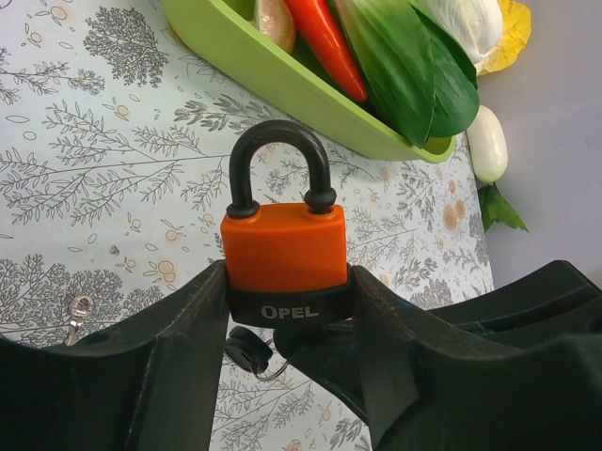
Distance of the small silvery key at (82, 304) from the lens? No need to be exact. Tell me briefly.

The range from the camera to the small silvery key at (82, 304) is 23 cm.

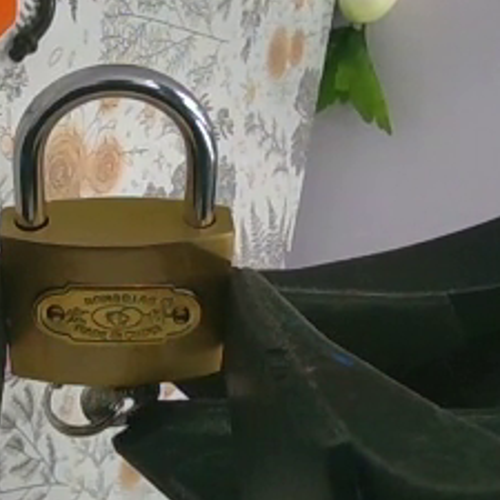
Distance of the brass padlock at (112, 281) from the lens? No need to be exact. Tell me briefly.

The range from the camera to the brass padlock at (112, 281) is 13 cm.

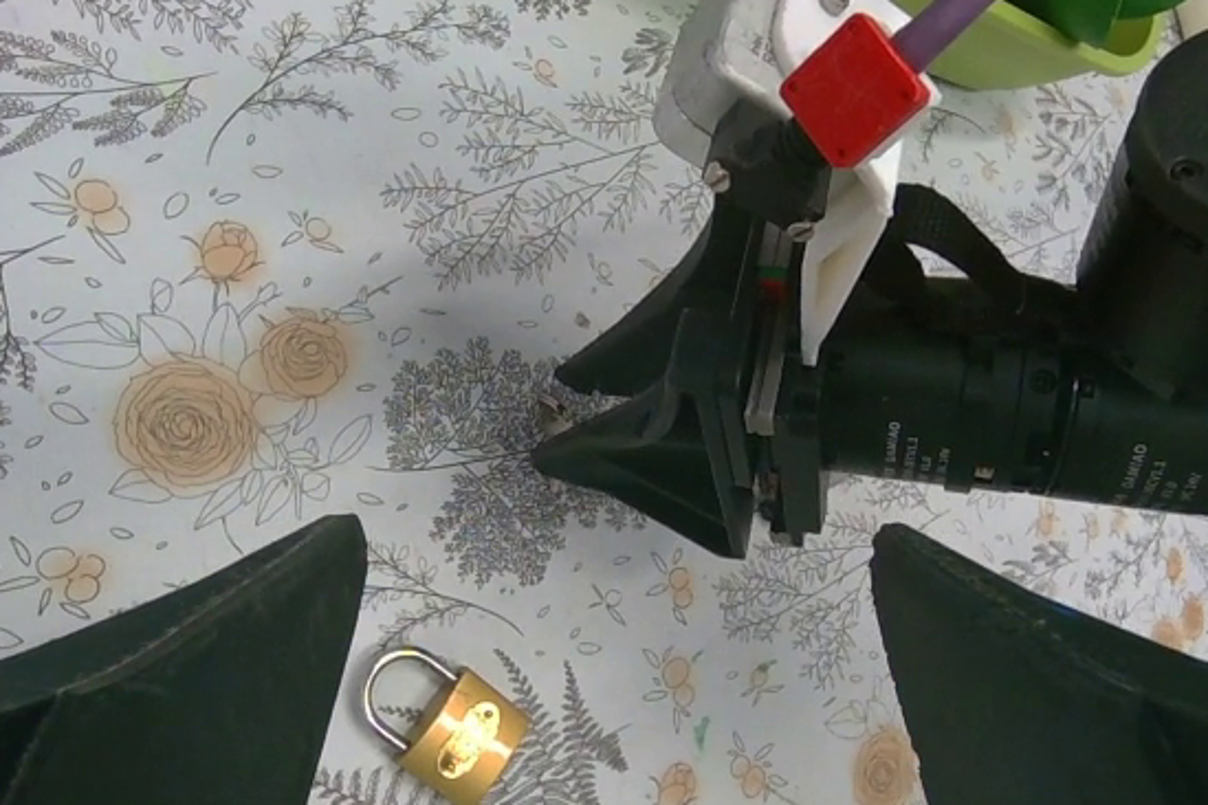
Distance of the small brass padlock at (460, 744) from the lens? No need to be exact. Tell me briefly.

The range from the camera to the small brass padlock at (460, 744) is 28 cm.

